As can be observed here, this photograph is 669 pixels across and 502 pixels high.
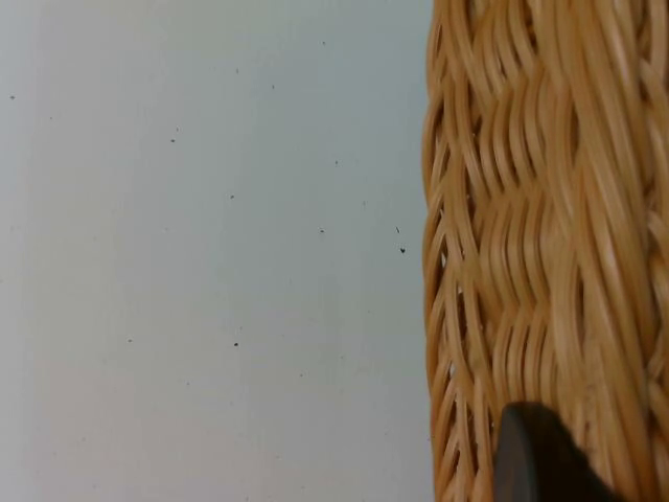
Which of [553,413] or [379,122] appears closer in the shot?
[553,413]

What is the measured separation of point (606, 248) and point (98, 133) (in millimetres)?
218

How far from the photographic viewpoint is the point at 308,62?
0.313m

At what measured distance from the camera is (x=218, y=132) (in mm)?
281

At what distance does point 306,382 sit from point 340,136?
0.119 meters

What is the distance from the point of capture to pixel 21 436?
22.7 cm

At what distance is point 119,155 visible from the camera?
10.28 inches

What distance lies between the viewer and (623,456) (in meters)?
0.091

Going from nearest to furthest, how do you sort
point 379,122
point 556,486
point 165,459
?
1. point 556,486
2. point 165,459
3. point 379,122

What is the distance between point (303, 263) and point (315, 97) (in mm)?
83

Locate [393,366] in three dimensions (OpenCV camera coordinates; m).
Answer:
(0.026, 0.048, 0.299)

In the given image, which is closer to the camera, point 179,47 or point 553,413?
point 553,413

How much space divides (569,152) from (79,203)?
20.1 centimetres

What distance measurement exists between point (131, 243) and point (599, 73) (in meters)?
0.200

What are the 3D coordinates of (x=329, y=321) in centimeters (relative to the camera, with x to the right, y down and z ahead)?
(-0.4, 2.6, 28.7)

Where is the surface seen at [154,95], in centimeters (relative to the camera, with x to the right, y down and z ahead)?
(-7.8, -7.1, 27.3)

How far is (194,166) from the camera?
273mm

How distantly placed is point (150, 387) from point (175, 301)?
35 millimetres

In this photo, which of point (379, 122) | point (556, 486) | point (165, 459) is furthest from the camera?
point (379, 122)

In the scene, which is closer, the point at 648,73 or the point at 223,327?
the point at 648,73

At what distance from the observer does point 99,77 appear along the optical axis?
264 mm

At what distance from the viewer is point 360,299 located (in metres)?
0.297

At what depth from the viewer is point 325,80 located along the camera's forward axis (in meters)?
0.315
